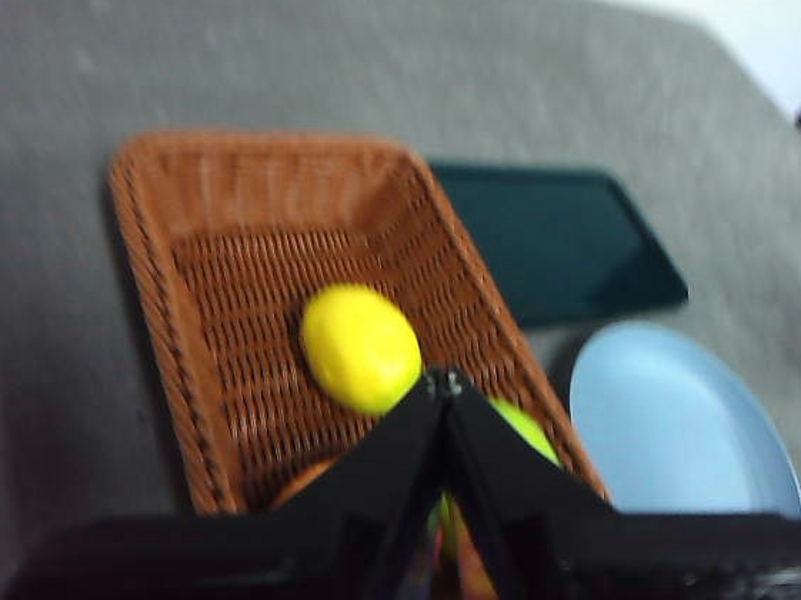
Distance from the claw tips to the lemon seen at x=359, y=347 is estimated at 202 mm.
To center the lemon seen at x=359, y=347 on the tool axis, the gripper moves 43 mm to the left and 86 mm down.
